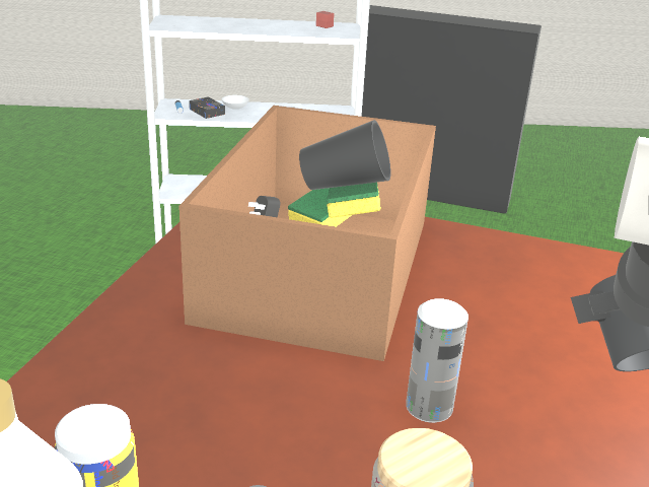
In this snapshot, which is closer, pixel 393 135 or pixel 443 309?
pixel 443 309

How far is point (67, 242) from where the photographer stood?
8.828ft

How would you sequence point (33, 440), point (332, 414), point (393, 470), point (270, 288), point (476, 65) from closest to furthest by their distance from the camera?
point (33, 440), point (393, 470), point (332, 414), point (270, 288), point (476, 65)

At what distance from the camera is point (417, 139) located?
121.0 centimetres

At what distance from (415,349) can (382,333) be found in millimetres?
107

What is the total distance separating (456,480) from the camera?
636 mm

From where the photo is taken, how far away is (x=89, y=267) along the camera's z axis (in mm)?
2559

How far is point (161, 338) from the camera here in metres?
0.979

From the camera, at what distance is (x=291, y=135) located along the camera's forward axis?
1.257 m

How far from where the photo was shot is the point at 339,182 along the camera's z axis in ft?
3.549

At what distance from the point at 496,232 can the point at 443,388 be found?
487 mm

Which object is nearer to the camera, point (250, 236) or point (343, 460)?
point (343, 460)

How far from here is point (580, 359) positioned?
98.2 cm

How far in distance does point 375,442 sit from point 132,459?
10.89 inches

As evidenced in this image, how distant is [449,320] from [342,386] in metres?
0.176

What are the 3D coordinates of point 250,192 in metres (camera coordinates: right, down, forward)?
(-0.110, -0.077, 1.175)

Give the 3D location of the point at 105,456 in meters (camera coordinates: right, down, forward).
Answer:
(-0.178, 0.173, 0.640)
